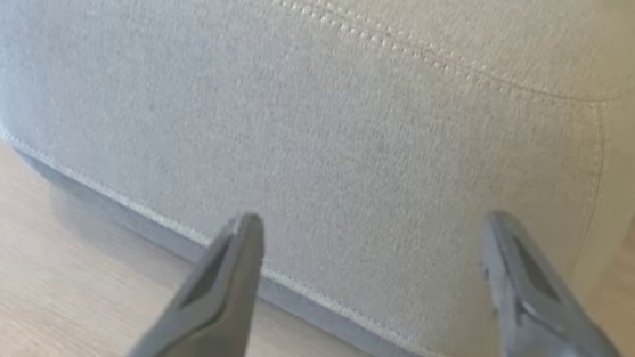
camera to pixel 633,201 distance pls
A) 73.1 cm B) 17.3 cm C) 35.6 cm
C
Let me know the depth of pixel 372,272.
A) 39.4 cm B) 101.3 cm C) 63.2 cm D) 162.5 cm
A
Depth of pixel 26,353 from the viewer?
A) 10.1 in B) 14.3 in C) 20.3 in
C
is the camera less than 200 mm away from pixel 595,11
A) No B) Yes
A
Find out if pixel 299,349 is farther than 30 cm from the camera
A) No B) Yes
B
